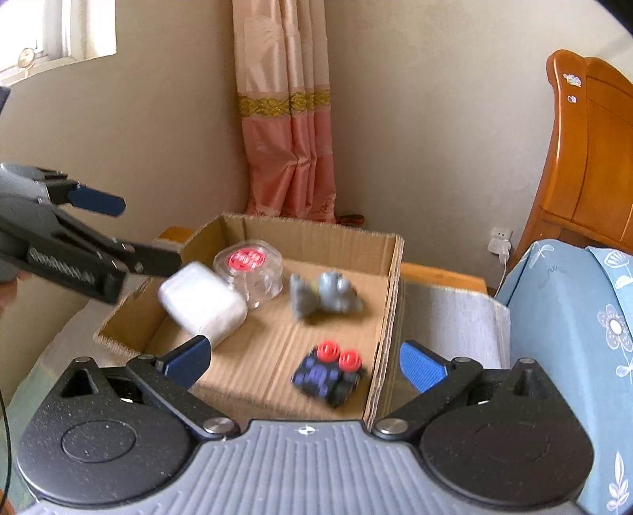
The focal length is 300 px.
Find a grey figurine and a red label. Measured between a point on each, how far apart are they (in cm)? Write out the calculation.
Grey figurine: pixel (330, 294), depth ≈ 29.8 cm
Red label: pixel (245, 260), depth ≈ 34.0 cm
Offset across the image ≈ 10.3 cm
Depth offset = 34.0 - 29.8 = 4.2 cm
Distance = √(offset across the image² + depth offset²) = √(10.3² + 4.2²) = 11.1 cm
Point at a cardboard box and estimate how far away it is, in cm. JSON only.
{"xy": [247, 378], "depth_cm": 26.2}
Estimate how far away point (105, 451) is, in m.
0.040
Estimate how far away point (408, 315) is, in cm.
33.7
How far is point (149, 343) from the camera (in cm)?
29.2
